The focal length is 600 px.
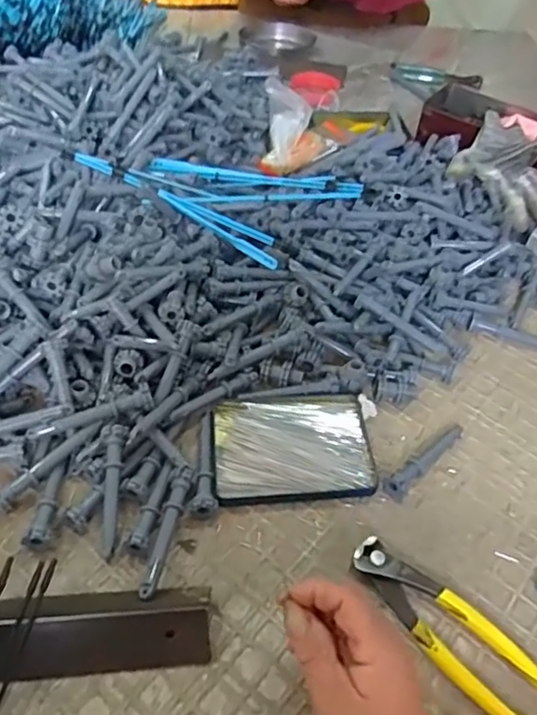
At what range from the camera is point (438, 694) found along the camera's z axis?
15.03 inches

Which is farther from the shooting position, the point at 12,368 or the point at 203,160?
the point at 203,160

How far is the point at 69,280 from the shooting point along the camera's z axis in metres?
0.541

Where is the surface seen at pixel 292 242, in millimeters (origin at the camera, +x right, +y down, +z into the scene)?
(25, -117, 604)

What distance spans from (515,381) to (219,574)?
1.093 feet

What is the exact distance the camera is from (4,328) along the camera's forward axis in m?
0.515

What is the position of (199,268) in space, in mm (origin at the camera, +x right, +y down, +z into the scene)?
(-66, -87, 579)

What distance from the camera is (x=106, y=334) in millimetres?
526

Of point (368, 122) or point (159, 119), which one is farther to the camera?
point (368, 122)

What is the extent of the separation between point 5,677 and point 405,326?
419 millimetres

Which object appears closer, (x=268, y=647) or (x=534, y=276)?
(x=268, y=647)

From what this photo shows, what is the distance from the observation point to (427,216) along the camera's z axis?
643mm

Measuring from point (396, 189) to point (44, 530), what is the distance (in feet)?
1.604

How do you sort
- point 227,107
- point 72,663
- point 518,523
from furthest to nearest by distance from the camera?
point 227,107 > point 518,523 > point 72,663

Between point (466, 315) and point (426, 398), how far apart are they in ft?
0.372

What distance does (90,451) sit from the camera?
46.9 centimetres

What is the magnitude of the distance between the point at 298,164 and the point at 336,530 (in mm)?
439

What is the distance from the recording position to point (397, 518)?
1.521 ft

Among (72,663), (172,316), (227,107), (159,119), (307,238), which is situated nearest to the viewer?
(72,663)

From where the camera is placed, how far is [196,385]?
1.709ft

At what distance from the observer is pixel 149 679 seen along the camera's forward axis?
15.01 inches

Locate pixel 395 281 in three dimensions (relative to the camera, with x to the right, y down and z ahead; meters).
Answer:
(0.131, -0.079, 0.608)

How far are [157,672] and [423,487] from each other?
23.7 centimetres
